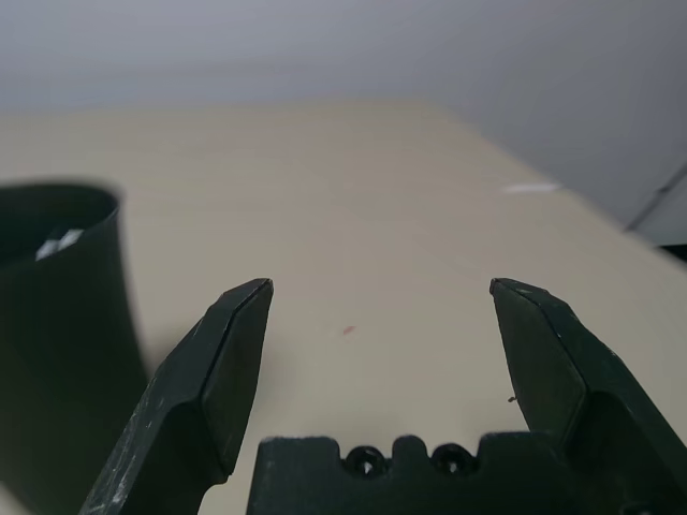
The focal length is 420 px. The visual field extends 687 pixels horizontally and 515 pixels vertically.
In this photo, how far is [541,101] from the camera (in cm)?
140.6

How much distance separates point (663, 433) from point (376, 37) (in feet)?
4.28

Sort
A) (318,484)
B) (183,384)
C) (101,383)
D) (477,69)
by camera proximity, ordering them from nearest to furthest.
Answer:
(318,484)
(183,384)
(101,383)
(477,69)

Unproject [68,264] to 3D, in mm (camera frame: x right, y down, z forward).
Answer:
(-79, 2, 121)

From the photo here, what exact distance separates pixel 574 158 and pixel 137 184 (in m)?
1.57

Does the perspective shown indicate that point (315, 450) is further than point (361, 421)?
No

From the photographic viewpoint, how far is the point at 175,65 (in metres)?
1.15

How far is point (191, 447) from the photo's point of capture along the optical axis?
3.11 inches

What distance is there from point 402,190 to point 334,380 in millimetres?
290

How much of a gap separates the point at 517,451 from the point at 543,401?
34 mm

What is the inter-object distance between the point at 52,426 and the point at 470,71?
1.41 meters

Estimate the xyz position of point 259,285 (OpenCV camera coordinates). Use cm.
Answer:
(-2.1, 0.8, 11.4)

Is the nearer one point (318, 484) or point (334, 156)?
point (318, 484)

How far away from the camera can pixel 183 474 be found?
0.08 m

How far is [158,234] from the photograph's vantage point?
0.38m

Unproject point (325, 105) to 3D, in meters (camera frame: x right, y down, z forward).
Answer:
(-0.029, -0.336, 0.930)

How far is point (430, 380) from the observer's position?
0.23 metres

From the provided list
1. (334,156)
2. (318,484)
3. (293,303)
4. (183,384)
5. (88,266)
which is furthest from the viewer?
(334,156)

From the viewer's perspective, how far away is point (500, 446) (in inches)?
2.50

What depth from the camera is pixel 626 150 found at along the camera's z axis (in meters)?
1.59

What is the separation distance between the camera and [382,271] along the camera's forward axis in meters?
0.32

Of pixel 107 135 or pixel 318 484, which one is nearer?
pixel 318 484

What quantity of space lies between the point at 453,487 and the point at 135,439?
2.01 inches
